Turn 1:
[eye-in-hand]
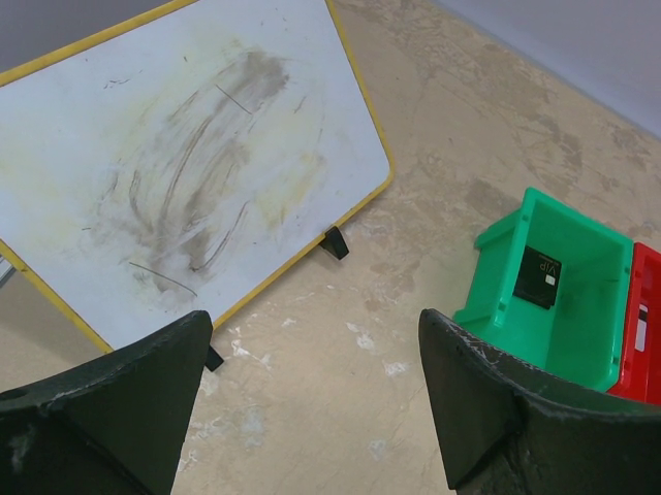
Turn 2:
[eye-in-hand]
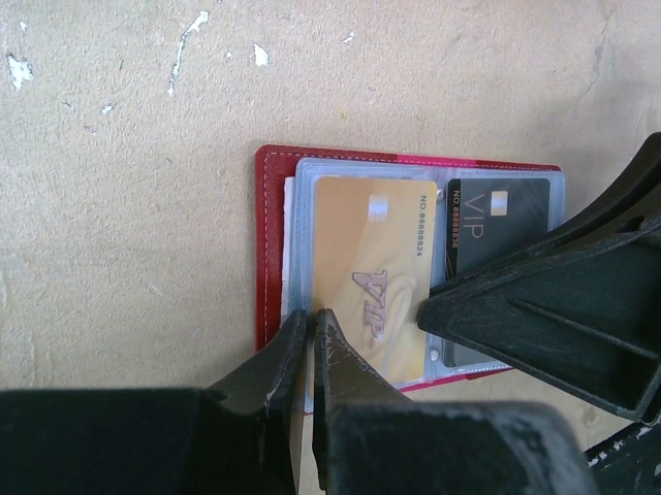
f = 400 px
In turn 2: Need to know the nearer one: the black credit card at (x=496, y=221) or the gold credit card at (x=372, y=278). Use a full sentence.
Of the black credit card at (x=496, y=221) and the gold credit card at (x=372, y=278), the lower depth value goes to the gold credit card.
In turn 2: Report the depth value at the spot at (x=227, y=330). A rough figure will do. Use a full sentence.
Seen from the camera, the spot at (x=227, y=330) lies at a depth of 15 centimeters.
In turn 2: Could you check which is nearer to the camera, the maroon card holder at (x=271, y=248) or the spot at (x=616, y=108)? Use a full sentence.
In the comparison between the maroon card holder at (x=271, y=248) and the spot at (x=616, y=108), the closer to the camera is the maroon card holder at (x=271, y=248).
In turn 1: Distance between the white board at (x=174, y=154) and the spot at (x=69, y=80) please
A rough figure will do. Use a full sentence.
Taking depth into account, the white board at (x=174, y=154) and the spot at (x=69, y=80) are 7 centimeters apart.
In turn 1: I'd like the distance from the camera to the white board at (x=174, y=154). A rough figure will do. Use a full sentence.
The camera sees the white board at (x=174, y=154) at a depth of 28 centimeters.
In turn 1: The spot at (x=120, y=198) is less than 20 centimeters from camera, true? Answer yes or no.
no
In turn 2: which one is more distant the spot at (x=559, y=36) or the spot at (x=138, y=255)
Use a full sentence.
Of the spot at (x=559, y=36) and the spot at (x=138, y=255), the camera is farther from the spot at (x=559, y=36).
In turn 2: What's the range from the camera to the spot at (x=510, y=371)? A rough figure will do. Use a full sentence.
The depth of the spot at (x=510, y=371) is 21 centimeters.
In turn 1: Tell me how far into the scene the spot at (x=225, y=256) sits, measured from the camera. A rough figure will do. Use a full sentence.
From where the picture was taken, the spot at (x=225, y=256) is about 32 centimeters away.
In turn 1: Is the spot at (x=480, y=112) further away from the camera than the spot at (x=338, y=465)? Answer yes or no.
yes
